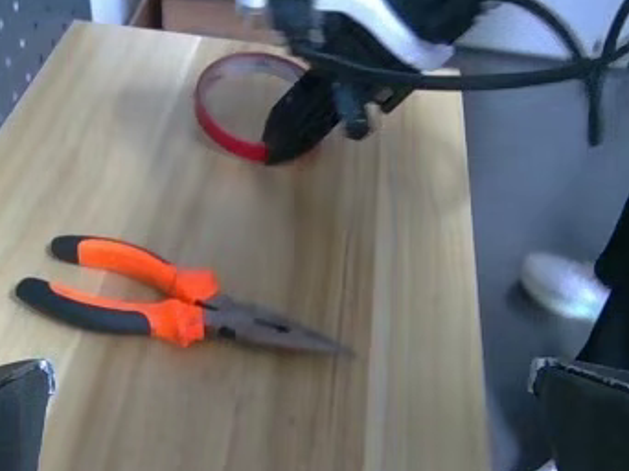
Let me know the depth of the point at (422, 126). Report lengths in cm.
The estimated depth of the point at (422, 126) from the camera is 51.1 cm.

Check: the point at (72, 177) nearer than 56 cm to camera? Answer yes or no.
yes

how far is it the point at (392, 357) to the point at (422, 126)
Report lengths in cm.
In the real scene, the point at (392, 357) and the point at (422, 126) are separated by 20.6 cm, point to point.

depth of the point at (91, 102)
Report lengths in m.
The camera sees the point at (91, 102) at a depth of 0.472 m.

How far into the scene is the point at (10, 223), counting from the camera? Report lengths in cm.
The distance between the lens and the point at (10, 223) is 37.5 cm.

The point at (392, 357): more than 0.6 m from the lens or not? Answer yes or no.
no

